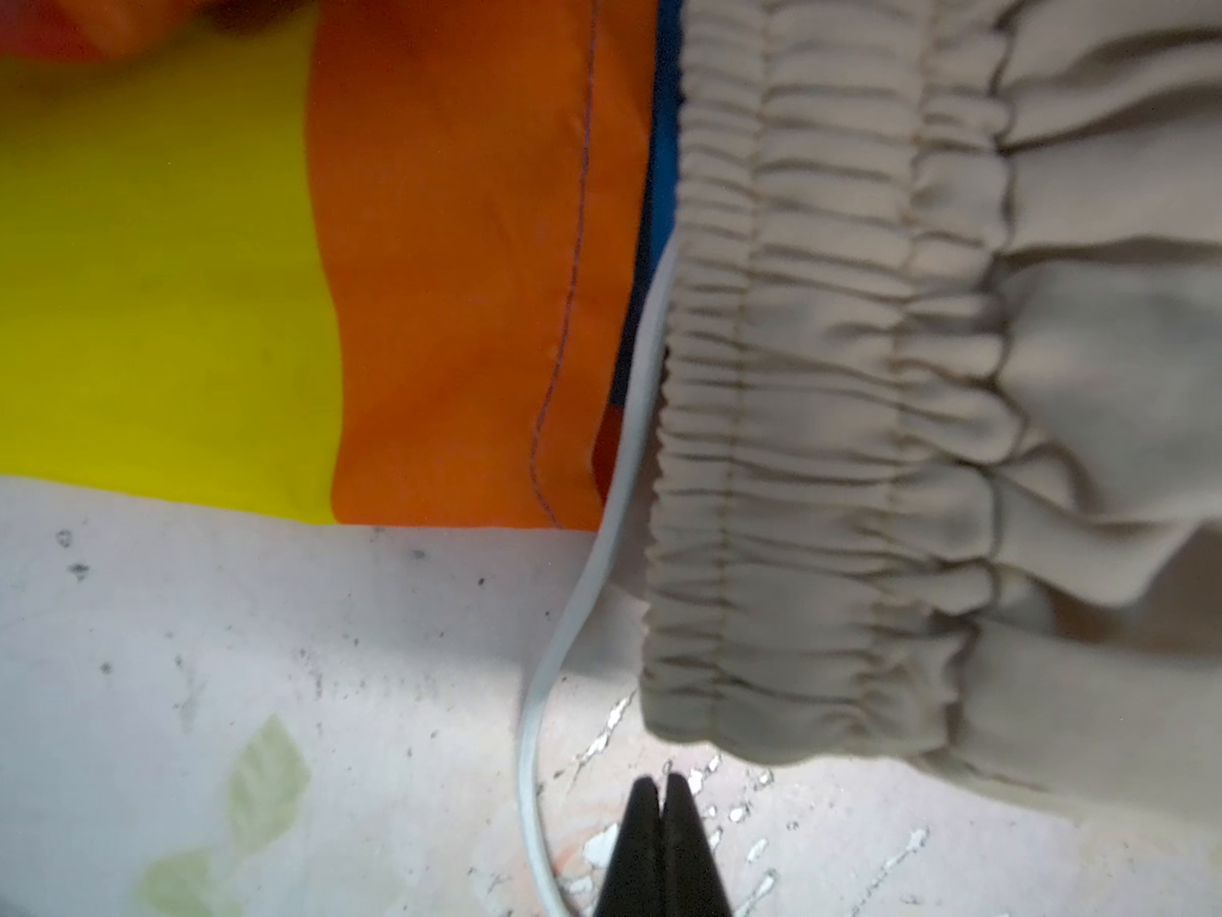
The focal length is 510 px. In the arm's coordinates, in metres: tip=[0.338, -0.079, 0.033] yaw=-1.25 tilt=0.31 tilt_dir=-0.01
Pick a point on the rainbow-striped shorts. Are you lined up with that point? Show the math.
Rainbow-striped shorts: at (458, 277)
Spot straight below the gripper: (642, 712)
Gap right in the picture ~ -0.030 m
Gap up in the picture ~ 0.084 m
Picture right, in the arm's axes = (cos(yaw), sin(yaw)) = (cos(-1.25), sin(-1.25)) = (0.315, -0.949)
Picture up, in the arm's axes = (-sin(yaw), cos(yaw)) = (0.949, 0.315)
Move = gap right * picture right + gap up * picture up = -0.030 * (0.315, -0.949) + 0.084 * (0.949, 0.315) = (0.070, 0.055) m
Target = tip + move = (0.338, -0.079) + (0.070, 0.055) = (0.408, -0.024) m
Distance to move = sqrt(0.070**2 + 0.055**2) = 0.089 m
Lined up (within 0.02 m)? 0.089 >= 0.02, so no
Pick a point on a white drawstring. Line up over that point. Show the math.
White drawstring: at (577, 602)
Spot straight below the gripper: (642, 712)
Gap right in the picture ~ -0.014 m
Gap up in the picture ~ 0.026 m
Picture right, in the arm's axes = (cos(yaw), sin(yaw)) = (cos(-1.25), sin(-1.25)) = (0.315, -0.949)
Picture up, in the arm's axes = (-sin(yaw), cos(yaw)) = (0.949, 0.315)
Move = gap right * picture right + gap up * picture up = -0.014 * (0.315, -0.949) + 0.026 * (0.949, 0.315) = (0.020, 0.021) m
Target = tip + move = (0.338, -0.079) + (0.020, 0.021) = (0.358, -0.058) m
Distance to move = sqrt(0.020**2 + 0.021**2) = 0.029 m
Lined up to begin with (within 0.02 m)? 0.029 >= 0.02, so no
